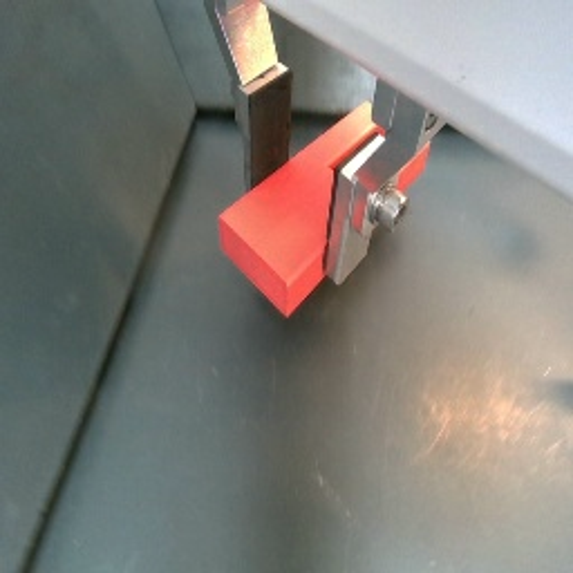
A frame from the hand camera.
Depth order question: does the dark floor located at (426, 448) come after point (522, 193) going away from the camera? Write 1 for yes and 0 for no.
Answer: 0
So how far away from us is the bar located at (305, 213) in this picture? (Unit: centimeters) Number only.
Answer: 14.7
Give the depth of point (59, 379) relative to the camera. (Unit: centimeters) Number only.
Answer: 12.4
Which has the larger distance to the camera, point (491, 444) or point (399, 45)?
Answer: point (491, 444)
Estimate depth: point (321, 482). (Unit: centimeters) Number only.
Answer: 12.2
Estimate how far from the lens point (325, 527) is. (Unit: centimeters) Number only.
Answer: 11.5
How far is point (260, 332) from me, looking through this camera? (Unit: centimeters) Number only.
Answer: 15.4
